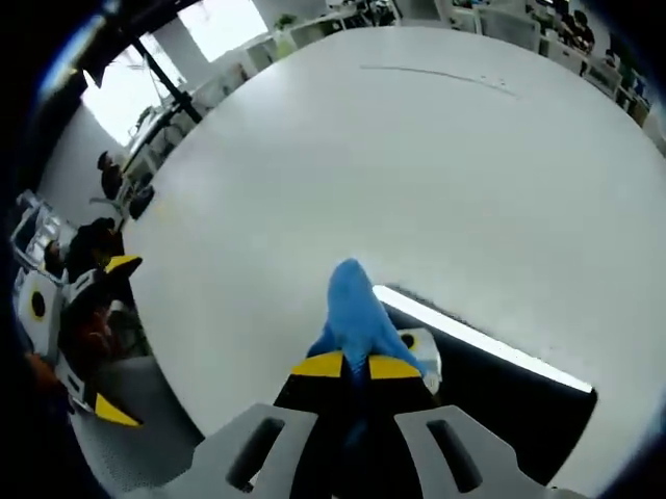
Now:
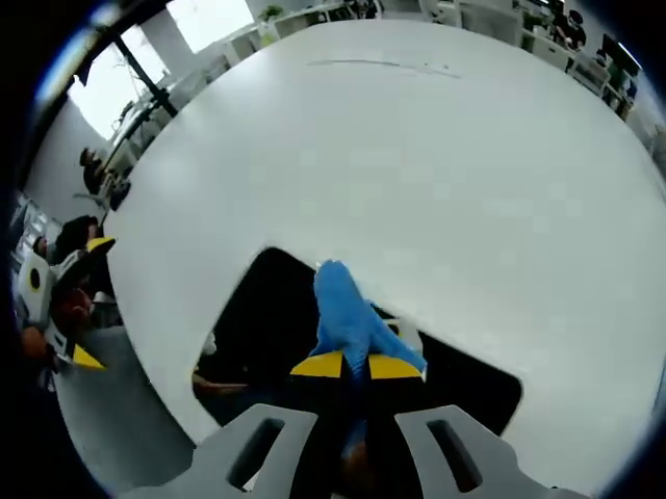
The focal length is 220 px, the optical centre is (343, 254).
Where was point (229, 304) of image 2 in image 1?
hidden
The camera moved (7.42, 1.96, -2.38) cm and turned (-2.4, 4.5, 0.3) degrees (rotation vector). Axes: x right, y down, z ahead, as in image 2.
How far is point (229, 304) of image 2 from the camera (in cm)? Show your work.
Match in image 1: hidden, so can't triangulate
Depth: about 16.0 cm
